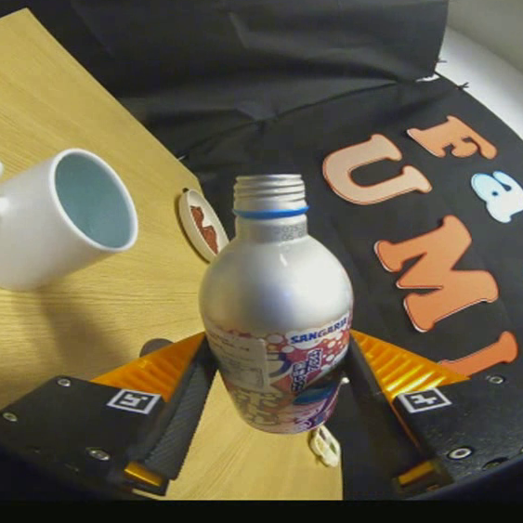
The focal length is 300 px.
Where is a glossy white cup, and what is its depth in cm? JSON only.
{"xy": [45, 222], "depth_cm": 11.8}
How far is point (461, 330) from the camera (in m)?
0.685
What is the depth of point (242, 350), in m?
0.107
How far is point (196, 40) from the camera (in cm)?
62.1
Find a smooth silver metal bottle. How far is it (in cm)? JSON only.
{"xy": [276, 319], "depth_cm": 10.1}
